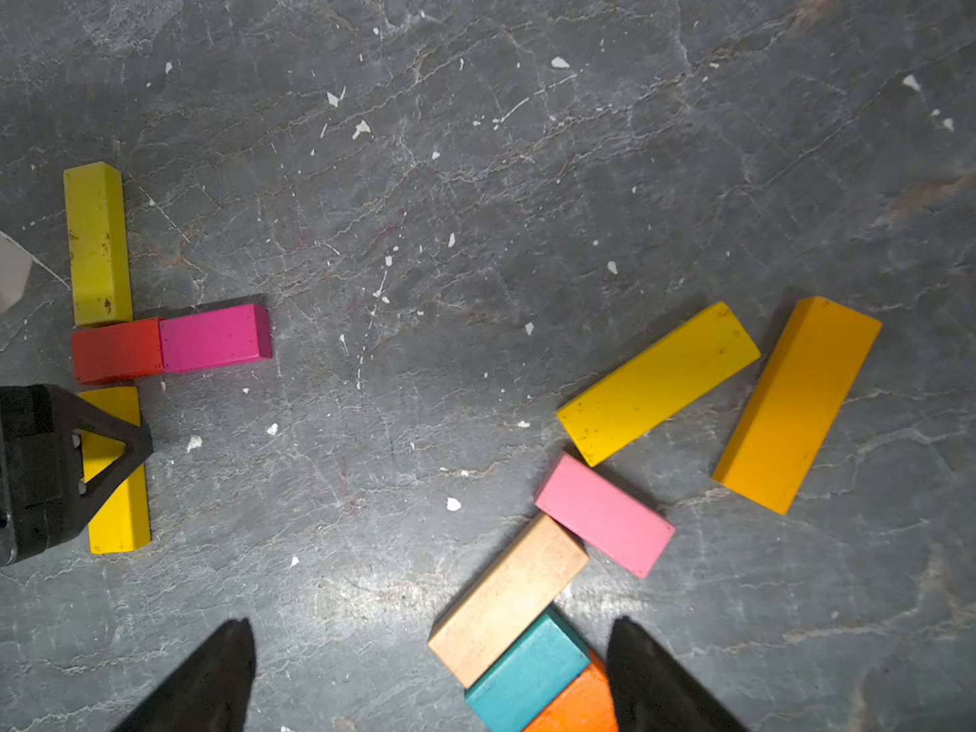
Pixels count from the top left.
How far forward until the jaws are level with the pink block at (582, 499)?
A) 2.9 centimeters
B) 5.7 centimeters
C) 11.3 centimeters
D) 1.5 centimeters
C

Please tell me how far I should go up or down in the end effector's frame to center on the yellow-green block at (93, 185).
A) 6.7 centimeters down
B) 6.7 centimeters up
B

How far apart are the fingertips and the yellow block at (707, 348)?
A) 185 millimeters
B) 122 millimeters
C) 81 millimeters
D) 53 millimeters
A

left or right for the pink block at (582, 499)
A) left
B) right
B

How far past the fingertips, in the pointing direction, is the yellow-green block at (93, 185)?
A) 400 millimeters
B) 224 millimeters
B

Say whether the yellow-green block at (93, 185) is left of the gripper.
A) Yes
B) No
A

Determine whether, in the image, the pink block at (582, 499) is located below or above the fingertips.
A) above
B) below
A

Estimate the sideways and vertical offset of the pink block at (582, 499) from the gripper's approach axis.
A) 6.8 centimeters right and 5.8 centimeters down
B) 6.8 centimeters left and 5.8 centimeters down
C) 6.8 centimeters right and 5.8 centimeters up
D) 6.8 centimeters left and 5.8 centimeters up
A

